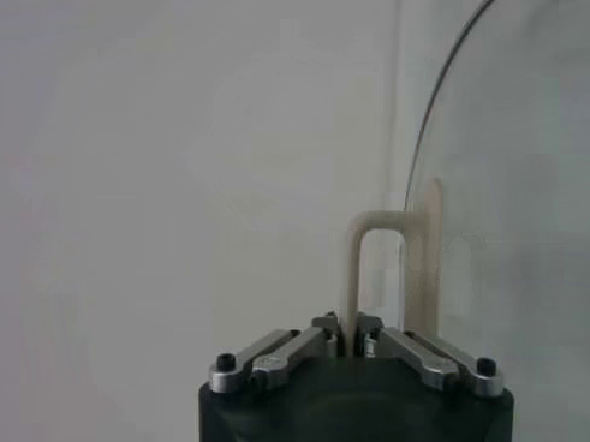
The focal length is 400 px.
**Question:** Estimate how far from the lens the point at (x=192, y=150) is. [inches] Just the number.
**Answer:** 21.9

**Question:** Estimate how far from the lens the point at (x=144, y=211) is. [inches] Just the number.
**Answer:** 22.4

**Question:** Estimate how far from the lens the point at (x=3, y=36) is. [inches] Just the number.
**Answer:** 21.8

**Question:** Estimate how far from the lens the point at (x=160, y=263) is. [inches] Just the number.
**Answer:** 22.7

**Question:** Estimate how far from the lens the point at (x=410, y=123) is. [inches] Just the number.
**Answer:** 17.7

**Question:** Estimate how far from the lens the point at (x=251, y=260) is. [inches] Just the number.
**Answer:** 22.3

